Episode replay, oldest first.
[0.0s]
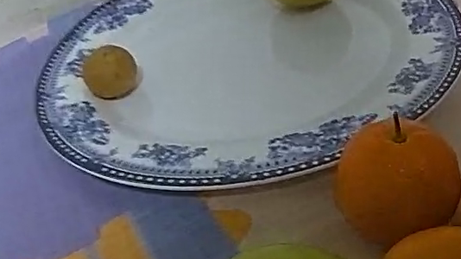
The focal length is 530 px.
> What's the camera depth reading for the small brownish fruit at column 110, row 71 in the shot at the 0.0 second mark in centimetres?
Around 24.0 cm
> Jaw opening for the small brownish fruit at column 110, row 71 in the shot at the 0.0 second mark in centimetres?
Around 2.6 cm
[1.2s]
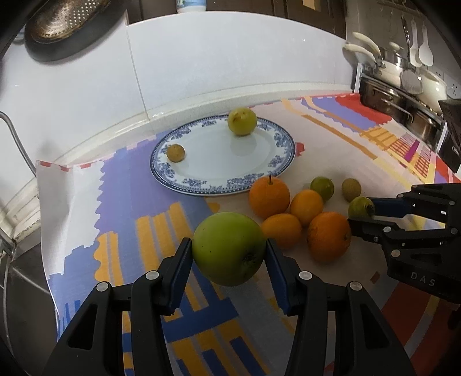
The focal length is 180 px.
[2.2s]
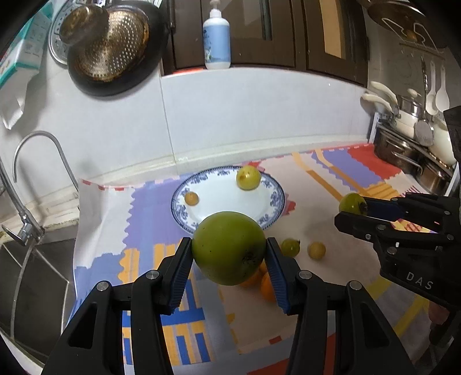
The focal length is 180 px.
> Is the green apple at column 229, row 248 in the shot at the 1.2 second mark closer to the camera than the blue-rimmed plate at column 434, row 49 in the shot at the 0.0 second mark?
Yep
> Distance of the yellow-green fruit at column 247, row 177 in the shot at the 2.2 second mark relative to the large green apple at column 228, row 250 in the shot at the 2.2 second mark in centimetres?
Around 25.7 cm
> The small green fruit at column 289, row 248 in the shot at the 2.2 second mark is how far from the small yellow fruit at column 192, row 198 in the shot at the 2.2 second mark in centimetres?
Around 19.6 cm
